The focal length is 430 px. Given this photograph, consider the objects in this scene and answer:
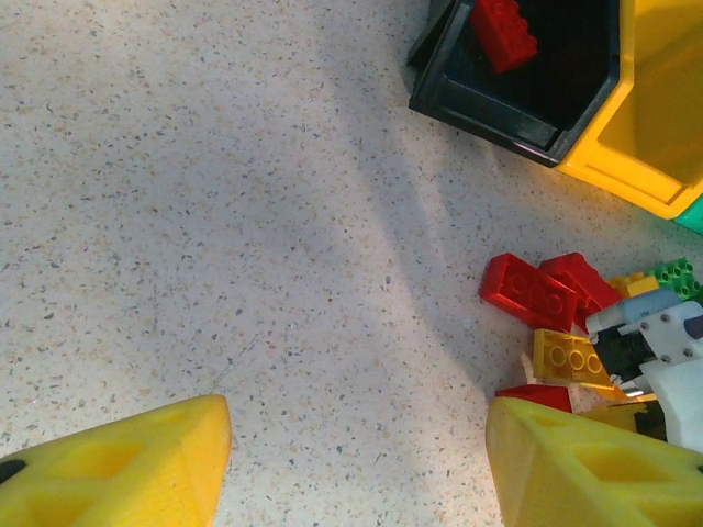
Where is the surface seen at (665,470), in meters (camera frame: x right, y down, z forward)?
(0.045, 0.030, 0.061)

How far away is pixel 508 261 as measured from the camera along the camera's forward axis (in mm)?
284

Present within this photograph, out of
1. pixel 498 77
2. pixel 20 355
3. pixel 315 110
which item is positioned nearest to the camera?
pixel 20 355

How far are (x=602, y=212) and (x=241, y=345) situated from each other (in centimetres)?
31.1

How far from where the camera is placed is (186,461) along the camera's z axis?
0.071 metres

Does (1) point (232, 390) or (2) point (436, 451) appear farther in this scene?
(2) point (436, 451)

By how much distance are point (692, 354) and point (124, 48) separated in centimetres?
33.2

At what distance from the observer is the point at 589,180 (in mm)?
315

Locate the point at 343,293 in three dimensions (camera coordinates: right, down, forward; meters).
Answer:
(-0.005, 0.019, 0.264)

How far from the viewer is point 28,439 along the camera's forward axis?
0.197 meters

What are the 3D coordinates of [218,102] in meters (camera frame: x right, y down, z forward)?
(-0.082, -0.099, 0.263)

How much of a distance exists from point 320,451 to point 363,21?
0.970 feet

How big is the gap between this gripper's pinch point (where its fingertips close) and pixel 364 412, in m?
0.169

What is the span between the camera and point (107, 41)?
248 mm

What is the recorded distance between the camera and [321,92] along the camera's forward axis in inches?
11.39

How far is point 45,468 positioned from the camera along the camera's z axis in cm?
6.2

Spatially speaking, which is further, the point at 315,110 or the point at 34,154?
the point at 315,110

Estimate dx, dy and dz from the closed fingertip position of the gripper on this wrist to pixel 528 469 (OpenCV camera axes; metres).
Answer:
(0.029, 0.001, -0.021)

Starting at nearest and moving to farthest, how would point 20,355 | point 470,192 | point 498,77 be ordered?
point 20,355
point 470,192
point 498,77

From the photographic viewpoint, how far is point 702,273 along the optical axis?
38.5cm

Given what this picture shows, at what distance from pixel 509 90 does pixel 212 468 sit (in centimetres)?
35.2

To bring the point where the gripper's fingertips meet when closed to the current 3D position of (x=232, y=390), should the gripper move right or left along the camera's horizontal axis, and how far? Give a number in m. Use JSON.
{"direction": "left", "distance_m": 0.066}

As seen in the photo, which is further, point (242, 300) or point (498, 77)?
point (498, 77)

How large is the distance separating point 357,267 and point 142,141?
0.478 ft

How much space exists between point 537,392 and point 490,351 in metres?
0.039

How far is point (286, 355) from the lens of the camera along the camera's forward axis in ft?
0.803

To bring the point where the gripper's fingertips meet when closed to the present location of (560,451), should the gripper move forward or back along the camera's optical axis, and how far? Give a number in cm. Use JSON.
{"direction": "back", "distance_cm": 2.7}
